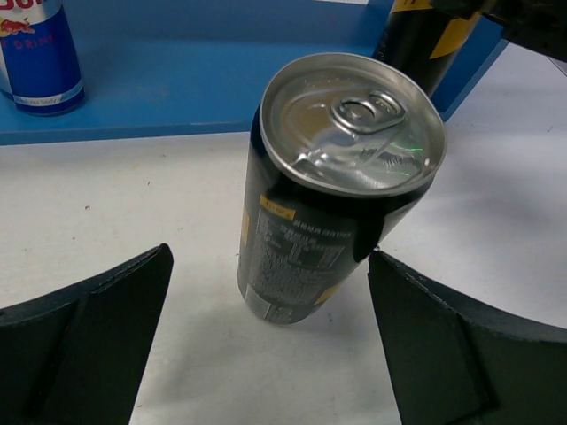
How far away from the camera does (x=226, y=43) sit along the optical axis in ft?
1.09

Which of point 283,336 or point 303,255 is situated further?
point 283,336

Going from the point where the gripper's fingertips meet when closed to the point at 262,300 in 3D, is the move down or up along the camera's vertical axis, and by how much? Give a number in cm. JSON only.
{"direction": "down", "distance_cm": 2.5}

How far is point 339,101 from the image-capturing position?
100 mm

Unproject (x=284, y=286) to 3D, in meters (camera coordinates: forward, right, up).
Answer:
(0.143, 0.001, -0.029)

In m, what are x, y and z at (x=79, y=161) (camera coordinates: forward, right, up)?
(0.240, -0.141, 0.037)

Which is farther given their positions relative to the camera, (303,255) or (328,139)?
(303,255)

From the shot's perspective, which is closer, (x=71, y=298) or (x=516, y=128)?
(x=71, y=298)

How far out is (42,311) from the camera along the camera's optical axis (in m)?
0.08

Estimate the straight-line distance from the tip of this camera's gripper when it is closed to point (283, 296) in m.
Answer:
0.02

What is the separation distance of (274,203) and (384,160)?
32mm

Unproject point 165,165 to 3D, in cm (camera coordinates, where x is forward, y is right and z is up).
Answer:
(25.4, -8.6, 3.6)

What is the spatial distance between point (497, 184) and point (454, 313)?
0.987 feet

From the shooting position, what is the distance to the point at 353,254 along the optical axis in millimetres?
114

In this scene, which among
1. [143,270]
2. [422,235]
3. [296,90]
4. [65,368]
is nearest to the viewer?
[65,368]

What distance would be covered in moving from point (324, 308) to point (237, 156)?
133 millimetres

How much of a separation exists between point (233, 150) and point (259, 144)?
187 mm

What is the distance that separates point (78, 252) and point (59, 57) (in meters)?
0.12

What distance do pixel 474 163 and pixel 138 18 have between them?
1.149ft

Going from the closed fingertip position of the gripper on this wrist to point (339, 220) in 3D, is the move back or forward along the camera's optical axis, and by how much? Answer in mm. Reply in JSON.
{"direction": "back", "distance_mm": 56}

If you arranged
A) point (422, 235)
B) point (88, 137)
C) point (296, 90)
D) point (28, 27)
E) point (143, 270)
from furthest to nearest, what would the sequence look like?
point (422, 235), point (88, 137), point (28, 27), point (143, 270), point (296, 90)

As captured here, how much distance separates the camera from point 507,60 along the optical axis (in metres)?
0.47

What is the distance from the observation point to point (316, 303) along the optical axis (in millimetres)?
166

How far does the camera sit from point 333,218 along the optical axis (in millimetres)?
93

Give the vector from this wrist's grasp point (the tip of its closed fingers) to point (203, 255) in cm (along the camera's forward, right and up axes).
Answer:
(7.4, -4.5, -0.9)

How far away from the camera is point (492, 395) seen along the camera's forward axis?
0.206 ft

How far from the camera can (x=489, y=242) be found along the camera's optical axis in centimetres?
28.5
